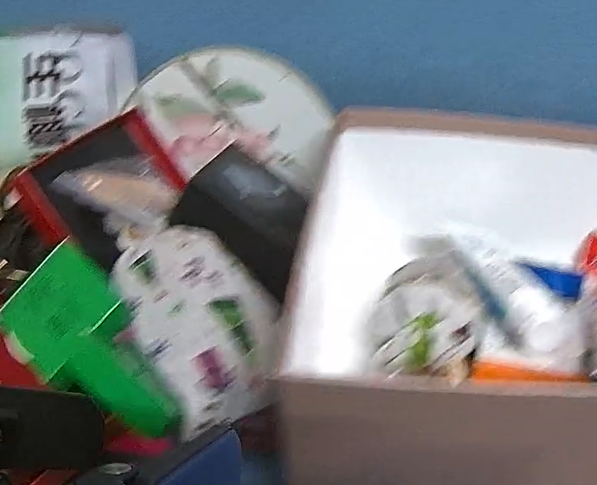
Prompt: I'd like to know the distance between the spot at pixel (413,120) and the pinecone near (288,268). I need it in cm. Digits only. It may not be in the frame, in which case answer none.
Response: none

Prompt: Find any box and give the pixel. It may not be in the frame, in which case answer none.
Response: (514,451)

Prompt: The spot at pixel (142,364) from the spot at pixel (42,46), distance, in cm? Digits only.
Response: 29.6

